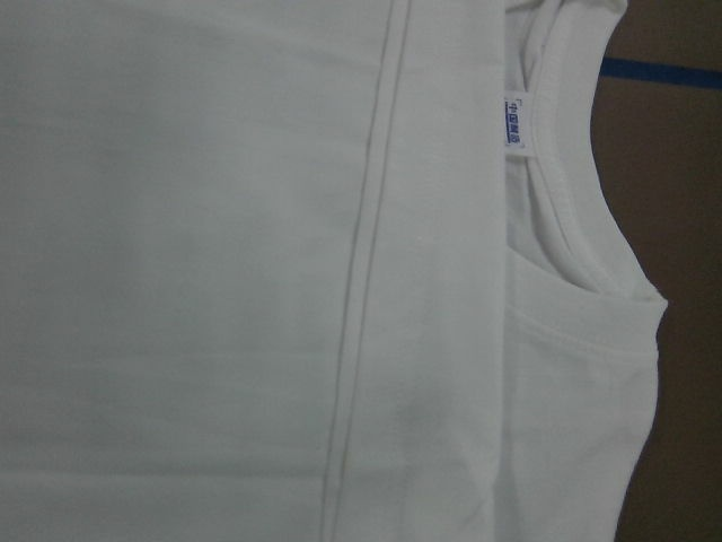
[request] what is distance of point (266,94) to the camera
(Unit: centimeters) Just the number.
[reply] 20.5
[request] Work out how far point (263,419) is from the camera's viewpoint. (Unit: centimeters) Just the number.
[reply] 18.1
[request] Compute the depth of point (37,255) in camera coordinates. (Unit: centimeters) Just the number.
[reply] 17.7
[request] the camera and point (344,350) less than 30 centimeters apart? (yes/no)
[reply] yes
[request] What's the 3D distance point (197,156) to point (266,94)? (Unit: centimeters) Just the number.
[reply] 3.7
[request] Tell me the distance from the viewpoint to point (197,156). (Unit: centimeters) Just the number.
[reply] 19.4
